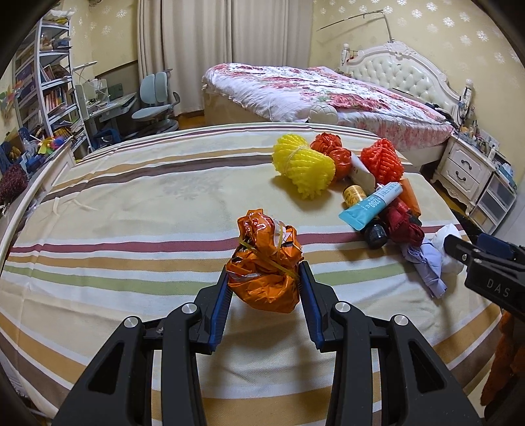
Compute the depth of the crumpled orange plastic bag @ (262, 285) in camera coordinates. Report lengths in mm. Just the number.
101
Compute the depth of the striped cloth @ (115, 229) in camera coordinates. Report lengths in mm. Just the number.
176
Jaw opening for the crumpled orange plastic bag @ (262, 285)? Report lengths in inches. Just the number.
1.5
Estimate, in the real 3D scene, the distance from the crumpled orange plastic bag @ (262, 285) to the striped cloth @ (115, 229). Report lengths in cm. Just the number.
18.1
